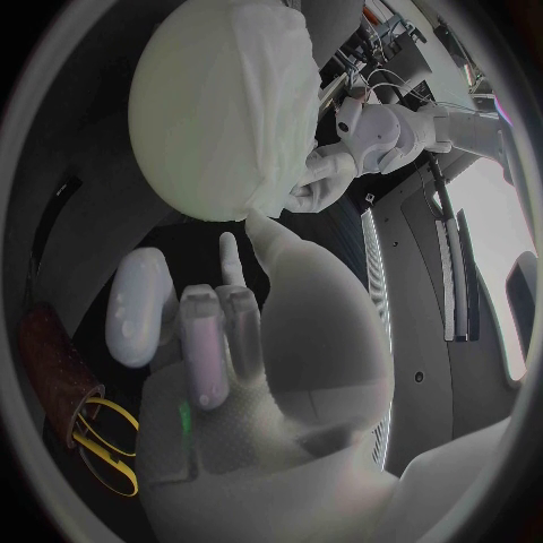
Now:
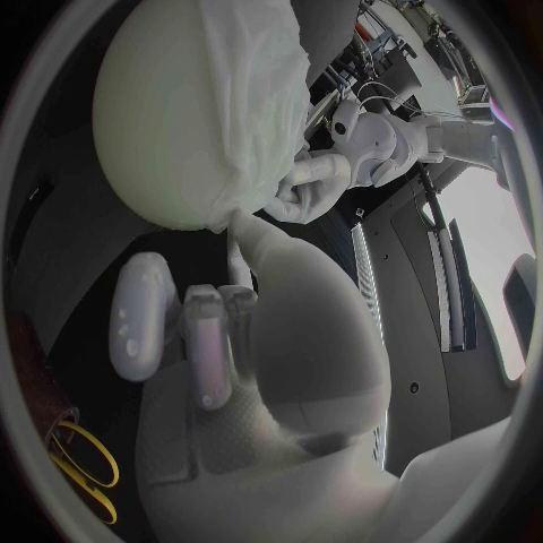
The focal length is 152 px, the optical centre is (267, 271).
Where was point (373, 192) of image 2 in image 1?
[383, 178]
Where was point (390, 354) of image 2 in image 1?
[397, 342]
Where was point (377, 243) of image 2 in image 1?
[386, 230]
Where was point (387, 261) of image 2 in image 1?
[396, 249]
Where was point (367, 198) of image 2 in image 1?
[375, 183]
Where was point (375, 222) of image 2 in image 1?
[385, 208]
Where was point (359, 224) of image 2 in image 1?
[369, 210]
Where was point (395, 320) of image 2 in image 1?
[403, 308]
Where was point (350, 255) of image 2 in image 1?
[359, 241]
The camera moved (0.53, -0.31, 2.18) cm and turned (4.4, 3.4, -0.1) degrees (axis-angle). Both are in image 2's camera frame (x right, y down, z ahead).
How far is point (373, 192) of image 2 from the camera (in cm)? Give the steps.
In image 1: (383, 178)
Lens distortion: too large to triangulate
Depth by eye ≈ 214.0 cm
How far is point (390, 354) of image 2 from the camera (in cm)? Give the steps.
In image 1: (397, 342)
Lens distortion: too large to triangulate
Depth by eye ≈ 104.2 cm
